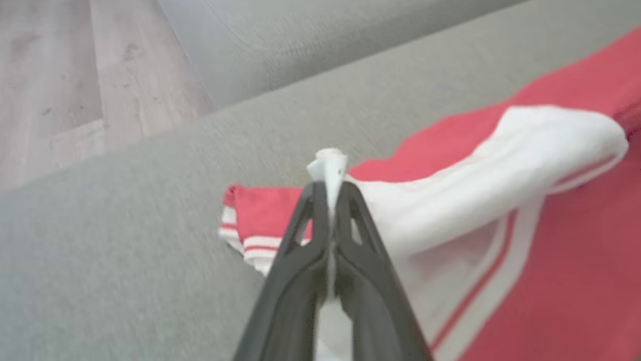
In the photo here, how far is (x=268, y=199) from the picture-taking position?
0.20 metres

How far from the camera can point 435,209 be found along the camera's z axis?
12.7 centimetres

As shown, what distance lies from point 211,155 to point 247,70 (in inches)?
10.12

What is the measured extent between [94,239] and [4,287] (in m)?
0.06

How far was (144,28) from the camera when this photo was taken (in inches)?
57.04

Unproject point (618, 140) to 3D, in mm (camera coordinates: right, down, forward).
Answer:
(108, -15, 137)

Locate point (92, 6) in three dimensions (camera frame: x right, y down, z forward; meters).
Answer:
(-1.008, -0.770, 1.711)

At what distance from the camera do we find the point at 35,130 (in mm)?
1040

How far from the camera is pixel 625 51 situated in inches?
9.73

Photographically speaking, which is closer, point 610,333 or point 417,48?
point 610,333

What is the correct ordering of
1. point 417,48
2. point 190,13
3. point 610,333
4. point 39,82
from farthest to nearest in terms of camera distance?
1. point 39,82
2. point 190,13
3. point 417,48
4. point 610,333

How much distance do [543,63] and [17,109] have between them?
53.11 inches

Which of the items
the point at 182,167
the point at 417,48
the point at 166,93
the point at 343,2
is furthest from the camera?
the point at 166,93

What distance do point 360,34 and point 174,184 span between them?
335mm

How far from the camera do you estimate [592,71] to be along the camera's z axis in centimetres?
23.6

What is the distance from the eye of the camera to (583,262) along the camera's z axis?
0.17m

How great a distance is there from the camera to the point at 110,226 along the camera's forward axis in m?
0.25

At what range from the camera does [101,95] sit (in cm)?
112.3

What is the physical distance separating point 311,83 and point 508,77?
0.16 meters

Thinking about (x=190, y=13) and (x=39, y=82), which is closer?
(x=190, y=13)

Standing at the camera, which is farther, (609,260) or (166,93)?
(166,93)

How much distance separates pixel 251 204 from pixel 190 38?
669 millimetres

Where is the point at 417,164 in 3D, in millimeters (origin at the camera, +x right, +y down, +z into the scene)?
(48, -8, 193)
